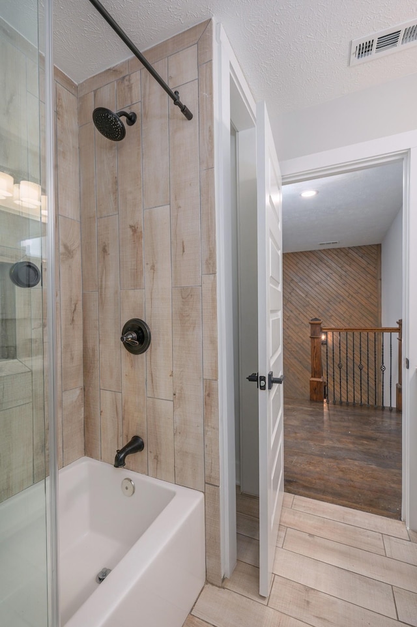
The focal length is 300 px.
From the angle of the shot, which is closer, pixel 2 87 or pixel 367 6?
pixel 2 87

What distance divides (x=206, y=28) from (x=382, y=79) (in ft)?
3.37

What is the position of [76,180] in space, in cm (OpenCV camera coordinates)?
(-72, -73, 166)

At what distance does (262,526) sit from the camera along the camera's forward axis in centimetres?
129

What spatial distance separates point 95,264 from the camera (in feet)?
5.35

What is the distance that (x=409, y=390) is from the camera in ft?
5.58

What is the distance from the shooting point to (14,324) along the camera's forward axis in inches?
28.0

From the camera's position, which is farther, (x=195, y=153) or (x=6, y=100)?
(x=195, y=153)

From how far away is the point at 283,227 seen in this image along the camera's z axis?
4.50 meters

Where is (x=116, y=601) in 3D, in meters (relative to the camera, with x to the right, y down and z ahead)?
(-0.26, 0.81, 0.85)

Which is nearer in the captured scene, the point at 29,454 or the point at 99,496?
the point at 29,454

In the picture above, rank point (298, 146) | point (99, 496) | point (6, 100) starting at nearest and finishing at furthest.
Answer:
1. point (6, 100)
2. point (99, 496)
3. point (298, 146)

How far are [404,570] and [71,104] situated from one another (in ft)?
9.47

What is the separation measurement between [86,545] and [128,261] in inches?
55.4

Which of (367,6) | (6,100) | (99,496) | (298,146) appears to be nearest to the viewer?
(6,100)

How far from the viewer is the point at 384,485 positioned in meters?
2.15

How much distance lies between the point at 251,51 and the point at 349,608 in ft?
8.19

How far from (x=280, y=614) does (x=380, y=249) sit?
588 cm

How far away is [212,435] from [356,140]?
179 cm

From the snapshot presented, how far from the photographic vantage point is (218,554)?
134cm

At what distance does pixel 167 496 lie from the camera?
1.38 metres

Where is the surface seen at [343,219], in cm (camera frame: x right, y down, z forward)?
(190, -132, 426)

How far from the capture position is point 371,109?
172 cm
